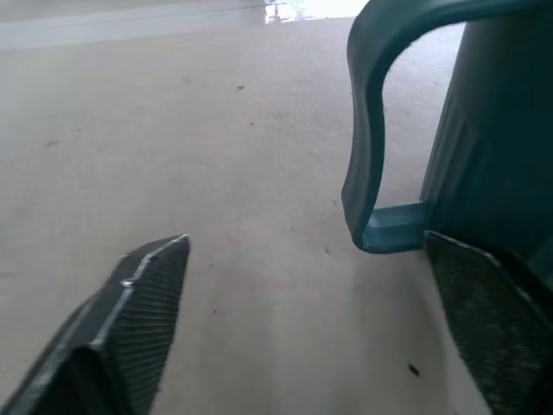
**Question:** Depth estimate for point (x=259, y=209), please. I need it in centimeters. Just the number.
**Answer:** 13.1

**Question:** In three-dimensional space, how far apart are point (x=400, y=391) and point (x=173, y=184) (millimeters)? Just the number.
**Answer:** 111

